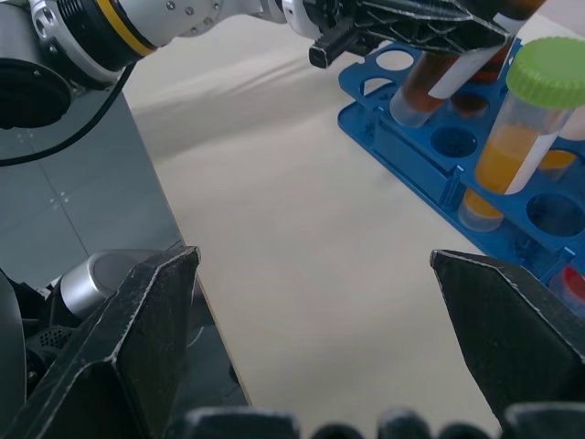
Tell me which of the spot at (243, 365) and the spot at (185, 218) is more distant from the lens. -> the spot at (185, 218)
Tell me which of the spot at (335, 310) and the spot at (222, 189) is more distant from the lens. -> the spot at (222, 189)
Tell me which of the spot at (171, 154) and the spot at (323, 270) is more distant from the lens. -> the spot at (171, 154)
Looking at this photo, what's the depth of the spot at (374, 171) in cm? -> 27.8 centimetres
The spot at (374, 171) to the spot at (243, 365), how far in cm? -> 16.7 centimetres
